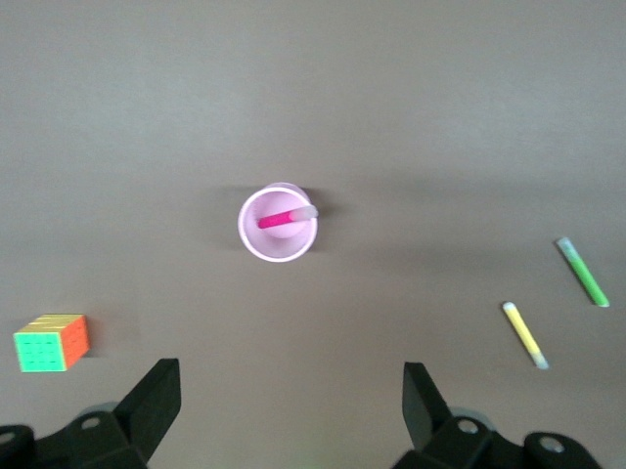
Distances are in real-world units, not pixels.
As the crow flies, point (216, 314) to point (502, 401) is 48.8 cm.
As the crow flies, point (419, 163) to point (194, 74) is 32.5 cm.
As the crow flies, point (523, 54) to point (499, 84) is 4.7 cm.
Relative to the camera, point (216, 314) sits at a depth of 57.5 cm.
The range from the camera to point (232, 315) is 57.6 cm.
